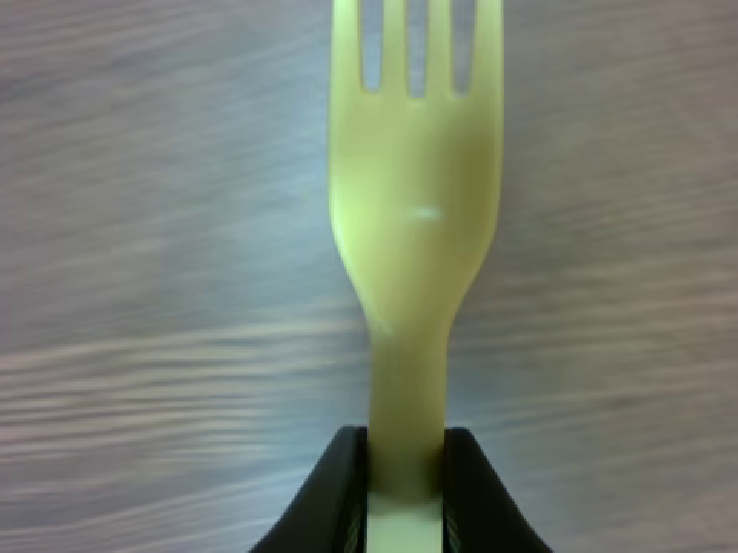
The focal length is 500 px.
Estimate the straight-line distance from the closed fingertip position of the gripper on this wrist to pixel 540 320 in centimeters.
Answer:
15.4

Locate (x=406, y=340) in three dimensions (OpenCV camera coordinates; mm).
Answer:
(6, 10, 81)

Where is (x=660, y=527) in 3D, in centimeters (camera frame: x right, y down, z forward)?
(15.3, 13.2, 25.0)

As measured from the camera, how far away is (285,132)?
218mm

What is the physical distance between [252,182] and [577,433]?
0.196m

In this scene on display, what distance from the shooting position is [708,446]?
0.238m

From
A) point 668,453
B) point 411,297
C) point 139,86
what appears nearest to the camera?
point 411,297

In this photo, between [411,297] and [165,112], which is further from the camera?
[165,112]

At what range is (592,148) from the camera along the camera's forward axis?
21.0 cm

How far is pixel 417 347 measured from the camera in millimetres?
81

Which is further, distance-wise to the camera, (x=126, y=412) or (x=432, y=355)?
(x=126, y=412)

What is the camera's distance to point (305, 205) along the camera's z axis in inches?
8.82

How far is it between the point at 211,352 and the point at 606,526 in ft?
0.721

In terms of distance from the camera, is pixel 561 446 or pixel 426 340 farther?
pixel 561 446

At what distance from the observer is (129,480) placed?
260mm

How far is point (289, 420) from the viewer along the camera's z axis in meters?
0.248

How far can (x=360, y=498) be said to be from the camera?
2.90 inches

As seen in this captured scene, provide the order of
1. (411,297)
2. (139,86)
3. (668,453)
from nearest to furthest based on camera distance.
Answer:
(411,297) → (139,86) → (668,453)

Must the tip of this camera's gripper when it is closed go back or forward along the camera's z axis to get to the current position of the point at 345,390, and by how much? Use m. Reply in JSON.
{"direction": "forward", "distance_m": 0.148}

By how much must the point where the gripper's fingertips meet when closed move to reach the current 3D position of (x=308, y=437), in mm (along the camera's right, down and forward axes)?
(-36, 45, 154)

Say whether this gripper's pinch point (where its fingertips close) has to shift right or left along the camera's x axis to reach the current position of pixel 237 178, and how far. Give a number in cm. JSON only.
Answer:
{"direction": "left", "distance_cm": 6.3}

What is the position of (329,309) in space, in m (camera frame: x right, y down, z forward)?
(-0.018, 0.015, 0.234)

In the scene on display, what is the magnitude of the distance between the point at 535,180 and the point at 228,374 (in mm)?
169

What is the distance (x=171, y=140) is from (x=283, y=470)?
0.166 m

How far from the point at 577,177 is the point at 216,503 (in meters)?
0.238

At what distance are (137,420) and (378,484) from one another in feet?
0.678

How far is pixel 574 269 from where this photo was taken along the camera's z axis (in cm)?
22.3
